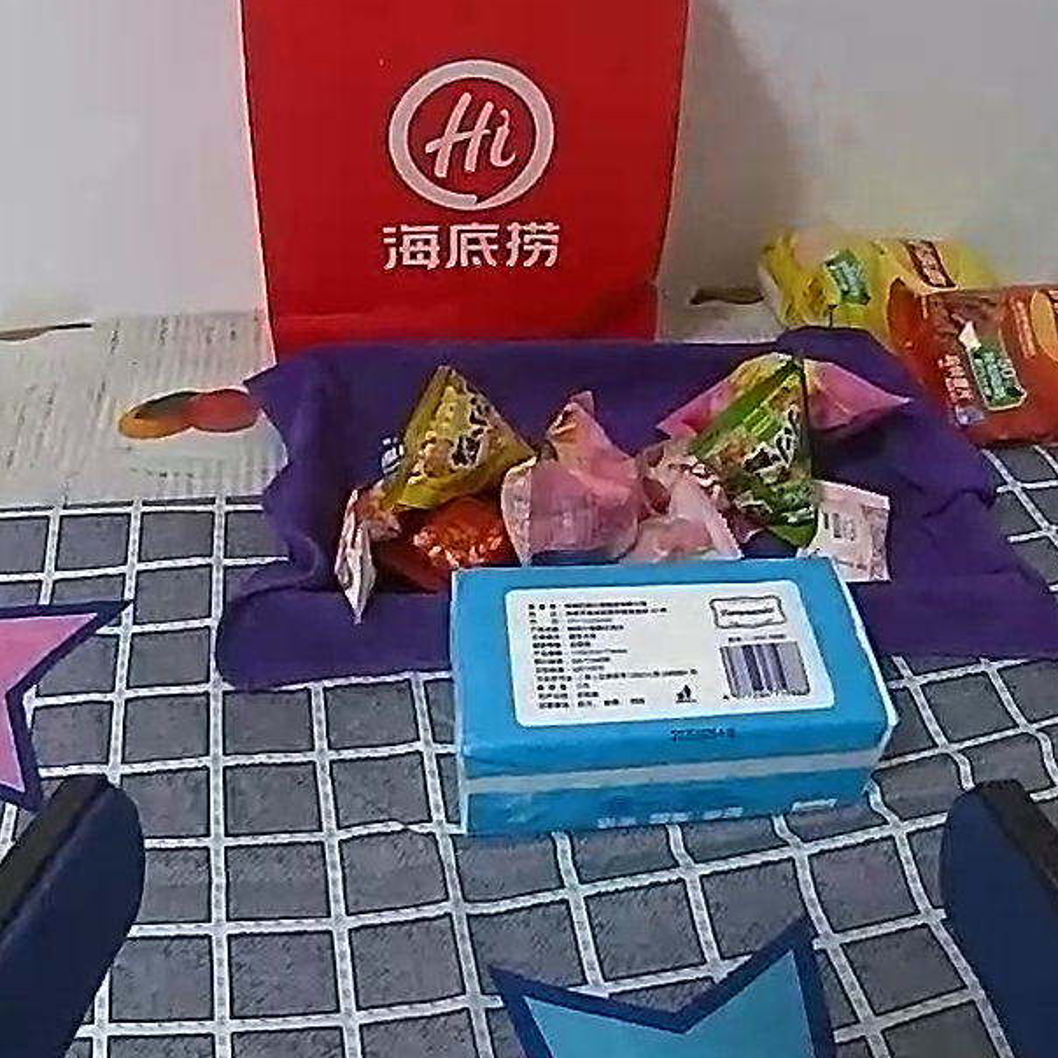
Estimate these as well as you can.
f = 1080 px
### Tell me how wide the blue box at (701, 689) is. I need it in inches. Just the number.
3.8

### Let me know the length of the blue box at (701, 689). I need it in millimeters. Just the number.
154

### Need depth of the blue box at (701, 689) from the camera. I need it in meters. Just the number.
0.372

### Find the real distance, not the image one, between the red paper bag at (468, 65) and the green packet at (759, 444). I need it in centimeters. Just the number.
23.3

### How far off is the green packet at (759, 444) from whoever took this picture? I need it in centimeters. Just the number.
47.4

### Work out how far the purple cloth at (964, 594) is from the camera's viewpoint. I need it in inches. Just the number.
17.8

